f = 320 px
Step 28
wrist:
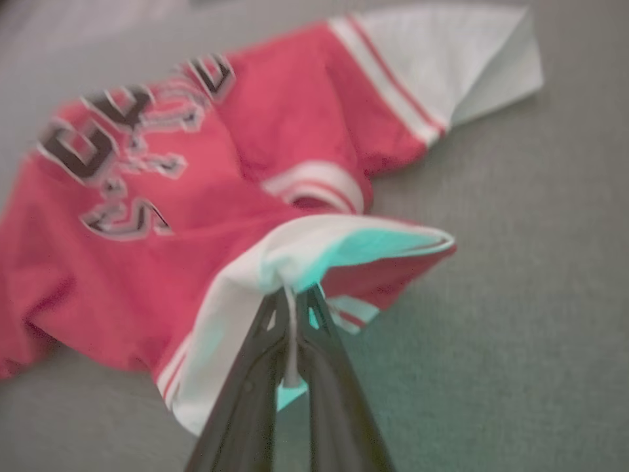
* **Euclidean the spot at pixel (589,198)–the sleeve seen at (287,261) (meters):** 0.159
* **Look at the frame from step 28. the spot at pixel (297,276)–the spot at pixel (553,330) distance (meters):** 0.125
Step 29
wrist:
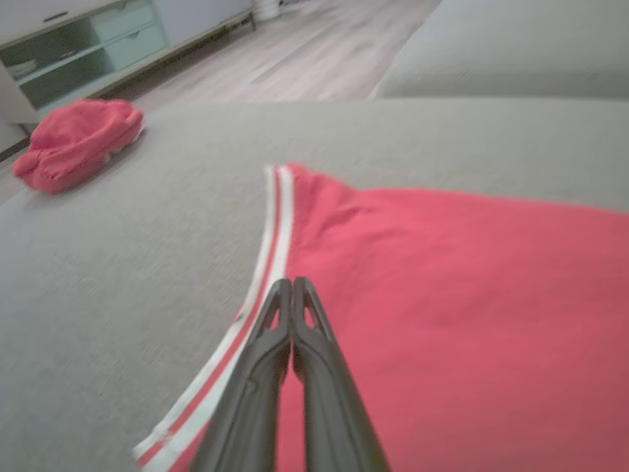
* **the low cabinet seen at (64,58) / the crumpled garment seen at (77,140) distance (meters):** 2.044
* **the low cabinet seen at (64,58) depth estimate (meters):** 1.769
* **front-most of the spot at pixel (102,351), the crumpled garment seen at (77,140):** spot at pixel (102,351)
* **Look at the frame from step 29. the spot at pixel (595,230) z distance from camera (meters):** 0.159
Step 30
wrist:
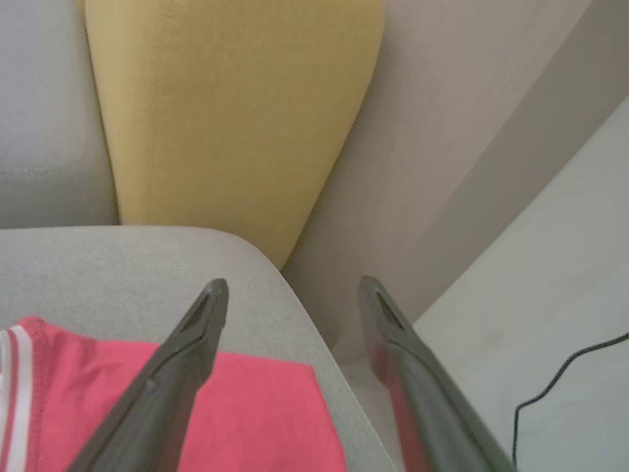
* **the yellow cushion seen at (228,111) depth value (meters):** 0.384
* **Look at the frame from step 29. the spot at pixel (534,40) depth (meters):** 0.512
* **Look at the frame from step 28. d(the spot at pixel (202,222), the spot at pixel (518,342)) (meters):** 0.154
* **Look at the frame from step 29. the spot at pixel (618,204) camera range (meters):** 0.195
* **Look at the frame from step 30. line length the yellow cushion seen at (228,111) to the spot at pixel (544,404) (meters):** 0.629
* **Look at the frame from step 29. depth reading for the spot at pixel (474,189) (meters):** 0.225
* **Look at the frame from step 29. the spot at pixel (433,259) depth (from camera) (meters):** 0.156
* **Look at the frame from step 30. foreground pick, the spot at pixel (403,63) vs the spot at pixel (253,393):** spot at pixel (253,393)
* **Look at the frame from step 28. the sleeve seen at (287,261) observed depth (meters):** 0.094
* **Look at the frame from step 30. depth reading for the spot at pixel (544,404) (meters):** 0.504
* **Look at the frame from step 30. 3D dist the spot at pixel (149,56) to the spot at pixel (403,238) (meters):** 0.382
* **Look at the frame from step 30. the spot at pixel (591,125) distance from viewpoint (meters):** 0.440
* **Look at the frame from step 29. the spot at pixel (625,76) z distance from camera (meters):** 0.441
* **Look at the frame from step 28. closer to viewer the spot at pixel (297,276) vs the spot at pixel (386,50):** spot at pixel (297,276)
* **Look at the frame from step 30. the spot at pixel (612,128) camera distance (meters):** 0.445
